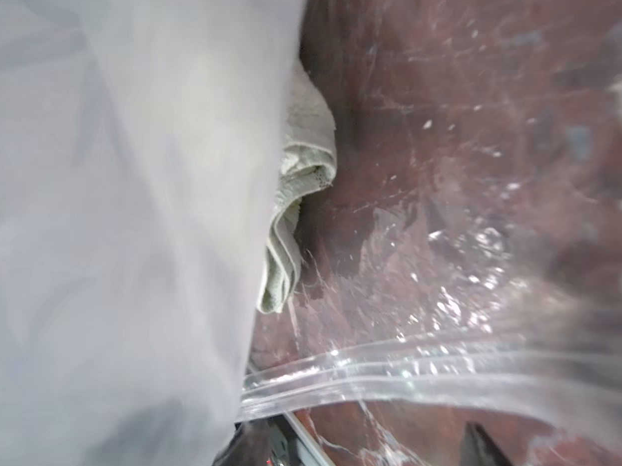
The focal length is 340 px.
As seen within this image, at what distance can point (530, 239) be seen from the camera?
9.3 cm

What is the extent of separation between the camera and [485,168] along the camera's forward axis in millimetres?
101

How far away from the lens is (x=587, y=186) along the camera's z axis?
0.254ft

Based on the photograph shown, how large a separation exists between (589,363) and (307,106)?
0.466 feet

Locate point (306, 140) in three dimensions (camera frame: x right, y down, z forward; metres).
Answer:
(-0.001, -0.039, 0.154)

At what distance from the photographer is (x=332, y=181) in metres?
0.178

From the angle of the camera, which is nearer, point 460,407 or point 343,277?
point 460,407

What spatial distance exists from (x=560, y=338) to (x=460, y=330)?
0.125 ft

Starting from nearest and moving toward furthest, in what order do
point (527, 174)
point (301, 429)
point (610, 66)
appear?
point (610, 66), point (527, 174), point (301, 429)

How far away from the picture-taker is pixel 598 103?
2.84 inches

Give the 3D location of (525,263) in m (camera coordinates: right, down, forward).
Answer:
(0.067, 0.009, 0.096)

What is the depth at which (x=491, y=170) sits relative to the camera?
10.0cm

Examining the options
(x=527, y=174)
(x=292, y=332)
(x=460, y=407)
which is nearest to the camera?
(x=527, y=174)

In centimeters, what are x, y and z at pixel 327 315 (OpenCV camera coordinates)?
(1.2, 5.0, 21.8)

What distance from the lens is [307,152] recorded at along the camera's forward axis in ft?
0.529

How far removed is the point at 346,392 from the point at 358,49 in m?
0.186

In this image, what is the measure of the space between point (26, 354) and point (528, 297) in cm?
76.0

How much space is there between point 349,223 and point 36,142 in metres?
0.622

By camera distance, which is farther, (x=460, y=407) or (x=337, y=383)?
(x=337, y=383)

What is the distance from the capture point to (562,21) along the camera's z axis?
0.248 feet

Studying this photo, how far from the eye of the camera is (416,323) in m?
0.146

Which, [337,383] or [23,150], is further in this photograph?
[23,150]

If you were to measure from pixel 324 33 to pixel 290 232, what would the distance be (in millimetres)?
102
